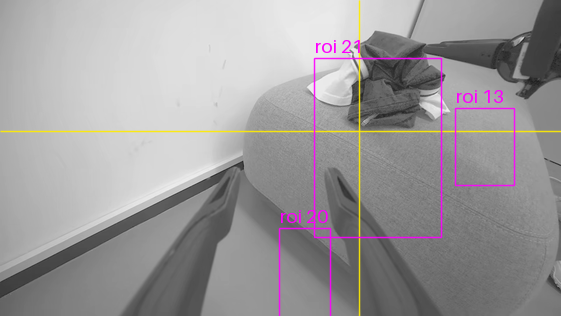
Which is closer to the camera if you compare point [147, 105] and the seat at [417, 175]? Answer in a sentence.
Between point [147, 105] and the seat at [417, 175], the lens is nearest to the seat at [417, 175].
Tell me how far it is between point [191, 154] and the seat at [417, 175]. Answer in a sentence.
As the crow flies, point [191, 154] to the seat at [417, 175] is 495 mm.
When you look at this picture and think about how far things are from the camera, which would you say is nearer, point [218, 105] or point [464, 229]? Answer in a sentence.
In the depth comparison of point [218, 105] and point [464, 229], the closer one is point [464, 229].
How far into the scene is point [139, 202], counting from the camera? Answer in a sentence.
Measured from the camera, point [139, 202] is 491 mm away.
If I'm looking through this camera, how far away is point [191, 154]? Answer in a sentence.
The range from the camera to point [191, 154] is 545 mm.
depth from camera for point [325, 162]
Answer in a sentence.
The estimated depth of point [325, 162] from the camera is 359 mm.
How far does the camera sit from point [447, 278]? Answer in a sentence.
In camera coordinates, point [447, 278] has a depth of 283 mm.
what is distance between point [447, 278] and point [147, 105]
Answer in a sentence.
The segment joining point [447, 278] and point [147, 105] has a length of 585 mm.
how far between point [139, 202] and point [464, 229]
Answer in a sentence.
The distance of point [139, 202] from point [464, 229] is about 616 mm.
